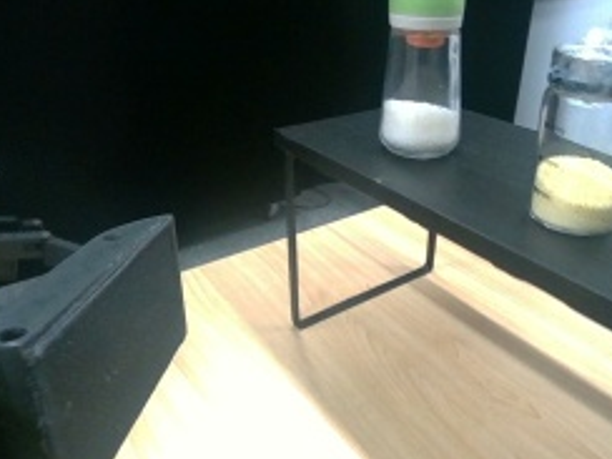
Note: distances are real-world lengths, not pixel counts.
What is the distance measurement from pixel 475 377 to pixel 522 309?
13.8 cm

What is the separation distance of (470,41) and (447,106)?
1350 mm

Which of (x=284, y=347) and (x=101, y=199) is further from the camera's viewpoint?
(x=101, y=199)

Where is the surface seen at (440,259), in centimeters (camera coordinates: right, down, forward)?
(18.7, 4.2, 74.6)

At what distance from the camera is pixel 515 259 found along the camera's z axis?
0.294m

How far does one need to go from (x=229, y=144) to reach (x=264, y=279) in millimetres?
789

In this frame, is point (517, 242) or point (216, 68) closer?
point (517, 242)

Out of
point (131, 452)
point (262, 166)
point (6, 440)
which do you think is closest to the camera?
point (6, 440)

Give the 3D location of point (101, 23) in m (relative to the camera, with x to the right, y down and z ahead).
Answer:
(-0.425, -0.434, 1.187)

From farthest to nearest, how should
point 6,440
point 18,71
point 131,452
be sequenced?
point 18,71
point 131,452
point 6,440

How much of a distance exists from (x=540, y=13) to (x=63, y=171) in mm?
1482

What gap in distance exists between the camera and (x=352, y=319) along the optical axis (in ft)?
2.095

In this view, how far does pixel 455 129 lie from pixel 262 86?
108.5cm

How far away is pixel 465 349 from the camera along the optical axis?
580 millimetres

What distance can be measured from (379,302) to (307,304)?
8.8 cm

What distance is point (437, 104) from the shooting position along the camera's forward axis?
0.404 m

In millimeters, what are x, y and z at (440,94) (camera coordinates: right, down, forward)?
(102, -103, 401)

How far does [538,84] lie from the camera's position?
5.816 feet

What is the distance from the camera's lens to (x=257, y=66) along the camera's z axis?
1409 mm

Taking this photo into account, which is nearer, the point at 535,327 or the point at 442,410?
the point at 442,410

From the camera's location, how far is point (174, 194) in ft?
4.666

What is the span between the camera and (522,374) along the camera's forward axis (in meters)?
0.542

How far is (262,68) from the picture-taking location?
55.92 inches
